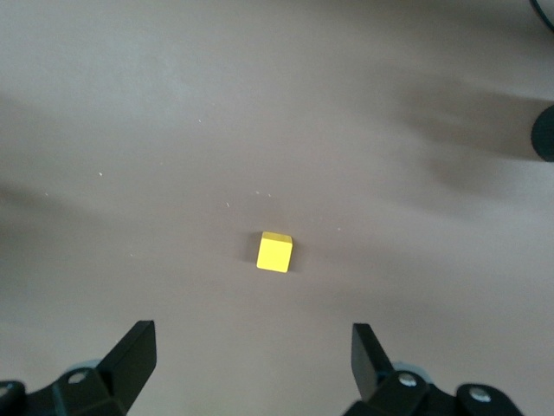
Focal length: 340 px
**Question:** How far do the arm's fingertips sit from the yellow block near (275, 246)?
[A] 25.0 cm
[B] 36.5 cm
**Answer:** B

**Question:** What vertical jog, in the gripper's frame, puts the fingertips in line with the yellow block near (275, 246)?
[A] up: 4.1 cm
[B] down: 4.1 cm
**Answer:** B

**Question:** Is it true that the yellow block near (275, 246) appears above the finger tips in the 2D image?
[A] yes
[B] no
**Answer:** A

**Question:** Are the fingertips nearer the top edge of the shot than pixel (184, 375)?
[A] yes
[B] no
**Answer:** A

